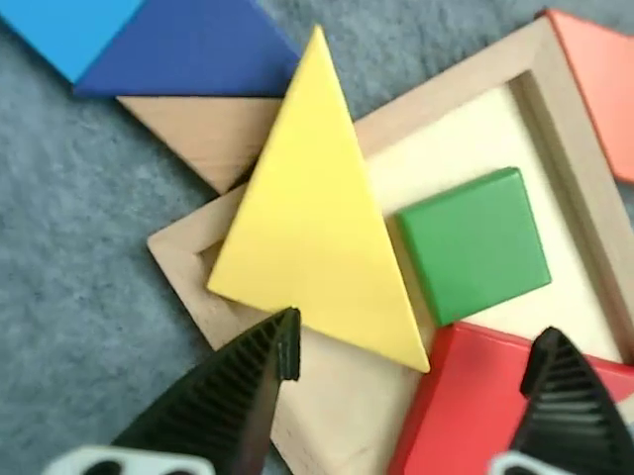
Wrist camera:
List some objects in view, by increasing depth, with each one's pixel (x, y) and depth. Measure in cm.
light blue block: [70, 35]; 10.6 cm
dark blue triangle block: [169, 47]; 10.9 cm
yellow triangle block: [308, 233]; 11.0 cm
brown wooden triangle block: [219, 139]; 11.4 cm
orange block: [600, 59]; 11.9 cm
green square block: [474, 246]; 12.2 cm
wooden tray: [517, 101]; 12.5 cm
red block: [468, 411]; 13.3 cm

